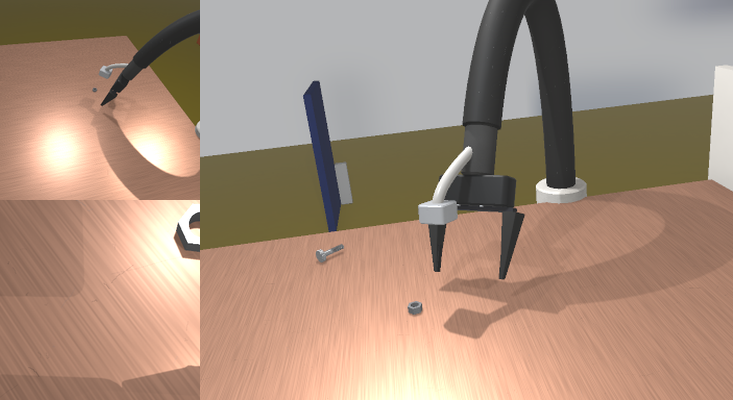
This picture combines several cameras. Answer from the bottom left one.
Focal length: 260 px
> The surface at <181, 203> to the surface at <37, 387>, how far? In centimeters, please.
9.5 cm
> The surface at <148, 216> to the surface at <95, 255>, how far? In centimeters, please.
2.8 cm
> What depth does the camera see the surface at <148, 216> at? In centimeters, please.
10.7 cm
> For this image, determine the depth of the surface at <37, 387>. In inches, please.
4.1 in
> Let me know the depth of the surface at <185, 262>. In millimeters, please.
101 mm
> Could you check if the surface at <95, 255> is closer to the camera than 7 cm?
No
